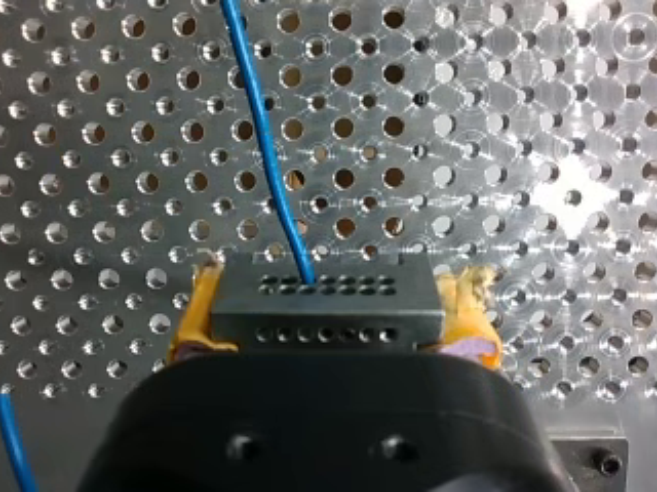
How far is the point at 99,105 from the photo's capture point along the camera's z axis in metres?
0.256

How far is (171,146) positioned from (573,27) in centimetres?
16.9

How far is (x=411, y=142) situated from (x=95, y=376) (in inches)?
6.76

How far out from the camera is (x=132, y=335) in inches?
10.59

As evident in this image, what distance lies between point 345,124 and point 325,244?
0.171ft

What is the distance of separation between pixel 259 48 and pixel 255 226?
0.074m

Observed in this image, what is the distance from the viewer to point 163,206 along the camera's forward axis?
0.849 ft

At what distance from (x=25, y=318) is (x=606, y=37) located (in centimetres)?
26.9

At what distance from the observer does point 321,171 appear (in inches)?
10.41

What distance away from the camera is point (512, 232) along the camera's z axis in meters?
0.264

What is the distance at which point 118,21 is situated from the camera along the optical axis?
0.856 feet

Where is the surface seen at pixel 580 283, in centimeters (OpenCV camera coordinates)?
(10.9, 1.6, 26.7)

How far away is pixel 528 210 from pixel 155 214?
0.518 feet

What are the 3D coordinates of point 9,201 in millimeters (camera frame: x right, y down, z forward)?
(-133, -18, 260)

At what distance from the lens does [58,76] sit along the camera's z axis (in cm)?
25.5

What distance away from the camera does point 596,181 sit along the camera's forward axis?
0.259m

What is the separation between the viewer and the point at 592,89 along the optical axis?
254 mm

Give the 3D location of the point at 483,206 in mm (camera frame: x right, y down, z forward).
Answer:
(66, -17, 264)
